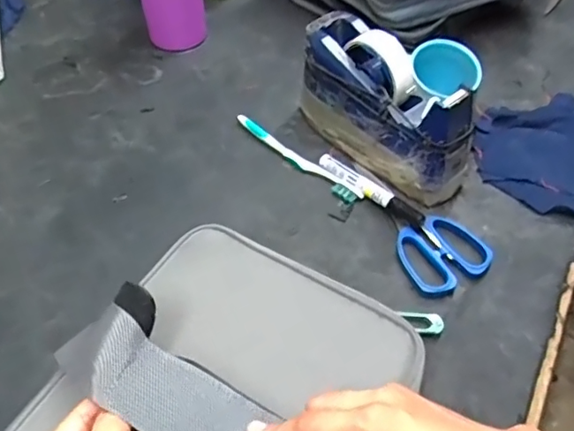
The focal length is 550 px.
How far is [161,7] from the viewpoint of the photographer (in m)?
0.69

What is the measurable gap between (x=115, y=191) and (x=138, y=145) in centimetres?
7.1

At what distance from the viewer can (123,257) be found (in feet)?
1.75

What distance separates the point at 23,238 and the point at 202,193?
182mm

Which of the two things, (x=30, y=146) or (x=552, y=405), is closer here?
(x=30, y=146)

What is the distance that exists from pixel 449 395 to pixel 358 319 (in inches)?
4.63

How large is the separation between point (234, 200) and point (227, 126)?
10.9 centimetres

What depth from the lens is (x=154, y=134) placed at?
0.64m

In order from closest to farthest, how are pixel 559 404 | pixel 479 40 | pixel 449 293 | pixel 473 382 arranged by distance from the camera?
pixel 473 382 → pixel 449 293 → pixel 479 40 → pixel 559 404

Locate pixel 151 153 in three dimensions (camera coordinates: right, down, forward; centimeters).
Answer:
(-15.3, -7.0, 61.9)

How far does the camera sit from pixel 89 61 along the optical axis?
0.72 m

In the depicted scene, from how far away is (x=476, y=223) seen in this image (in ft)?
1.83

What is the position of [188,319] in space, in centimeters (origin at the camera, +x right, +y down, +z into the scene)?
(-7.3, 7.7, 40.5)

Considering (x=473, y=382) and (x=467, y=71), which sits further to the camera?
(x=467, y=71)

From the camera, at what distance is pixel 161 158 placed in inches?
24.13

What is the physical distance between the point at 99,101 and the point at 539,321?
1.782 feet

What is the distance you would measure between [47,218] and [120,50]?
0.28 m

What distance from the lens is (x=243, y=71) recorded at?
0.71 metres

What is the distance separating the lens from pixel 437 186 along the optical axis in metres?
0.55

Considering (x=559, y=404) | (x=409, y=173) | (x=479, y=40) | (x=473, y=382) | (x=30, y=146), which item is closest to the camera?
(x=473, y=382)

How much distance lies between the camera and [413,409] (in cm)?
30.5

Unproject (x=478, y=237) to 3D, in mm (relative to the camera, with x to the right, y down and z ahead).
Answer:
(189, 21, 541)

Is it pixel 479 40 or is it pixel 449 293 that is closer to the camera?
pixel 449 293
